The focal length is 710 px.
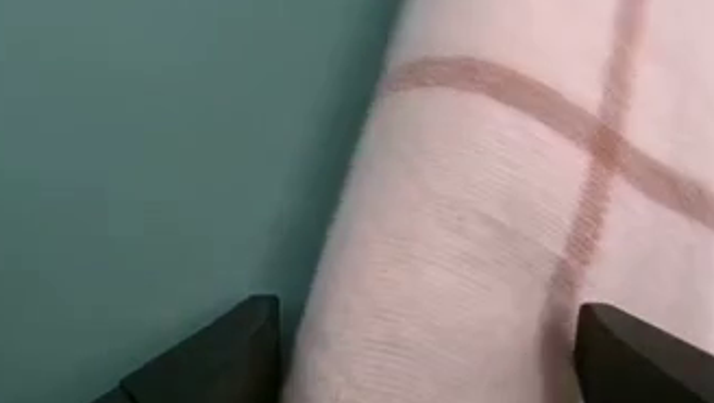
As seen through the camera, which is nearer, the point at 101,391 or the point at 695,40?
the point at 101,391

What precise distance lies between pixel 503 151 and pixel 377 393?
42mm

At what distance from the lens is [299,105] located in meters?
0.128

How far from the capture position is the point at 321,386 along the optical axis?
93mm

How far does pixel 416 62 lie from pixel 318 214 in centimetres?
3.1

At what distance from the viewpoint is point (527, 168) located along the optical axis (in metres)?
0.112

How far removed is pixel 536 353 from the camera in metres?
0.105

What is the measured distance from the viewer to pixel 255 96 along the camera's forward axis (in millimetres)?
124

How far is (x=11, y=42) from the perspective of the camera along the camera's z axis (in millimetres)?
108

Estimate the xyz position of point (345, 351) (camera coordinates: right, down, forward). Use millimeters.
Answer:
(-2, 20, 95)

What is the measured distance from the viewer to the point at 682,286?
0.120 meters

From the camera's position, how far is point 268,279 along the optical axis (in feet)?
0.380

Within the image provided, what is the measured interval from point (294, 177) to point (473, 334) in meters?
0.042

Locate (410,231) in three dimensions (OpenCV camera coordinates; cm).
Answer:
(0.8, 0.4, 10.3)

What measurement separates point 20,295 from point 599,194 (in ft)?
0.295

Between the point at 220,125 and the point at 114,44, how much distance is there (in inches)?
0.83

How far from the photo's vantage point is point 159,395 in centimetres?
7.3

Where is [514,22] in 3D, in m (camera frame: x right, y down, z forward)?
(0.027, -0.030, 0.120)
